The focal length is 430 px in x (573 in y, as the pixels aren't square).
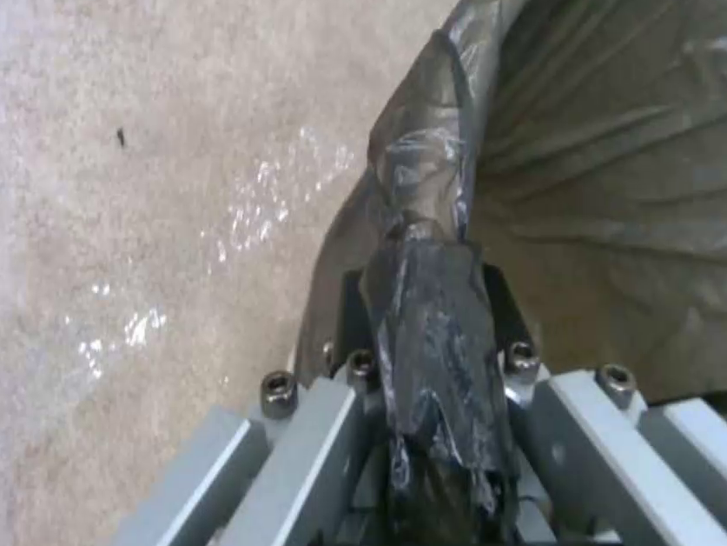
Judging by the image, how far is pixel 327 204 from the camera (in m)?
0.356

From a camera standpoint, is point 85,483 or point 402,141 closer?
point 402,141

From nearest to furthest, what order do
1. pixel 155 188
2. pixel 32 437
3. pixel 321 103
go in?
pixel 32 437
pixel 155 188
pixel 321 103

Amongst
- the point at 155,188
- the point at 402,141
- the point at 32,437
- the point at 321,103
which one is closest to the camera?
the point at 402,141

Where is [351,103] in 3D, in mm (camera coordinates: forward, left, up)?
(388, 12, 116)

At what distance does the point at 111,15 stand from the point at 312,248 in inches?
7.97

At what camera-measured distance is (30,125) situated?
281mm

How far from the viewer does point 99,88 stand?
11.91 inches

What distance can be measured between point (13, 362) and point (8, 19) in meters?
0.180

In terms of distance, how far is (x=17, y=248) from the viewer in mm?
265

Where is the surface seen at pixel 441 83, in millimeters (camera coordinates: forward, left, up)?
(145, -27, 48)

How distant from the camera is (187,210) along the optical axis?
0.309 metres

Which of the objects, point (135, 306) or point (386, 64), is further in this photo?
point (386, 64)

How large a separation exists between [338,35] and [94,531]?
0.348 meters

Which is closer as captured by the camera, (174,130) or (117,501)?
(117,501)

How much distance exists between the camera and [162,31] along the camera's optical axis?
32.9cm

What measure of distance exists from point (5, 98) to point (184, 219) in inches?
5.05

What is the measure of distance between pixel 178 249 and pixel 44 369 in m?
0.096

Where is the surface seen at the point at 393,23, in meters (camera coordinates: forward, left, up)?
(0.431, -0.030, 0.191)

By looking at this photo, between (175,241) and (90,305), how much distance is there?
61 millimetres

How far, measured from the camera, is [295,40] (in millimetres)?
378

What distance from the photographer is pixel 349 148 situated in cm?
37.7

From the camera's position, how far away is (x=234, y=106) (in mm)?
340
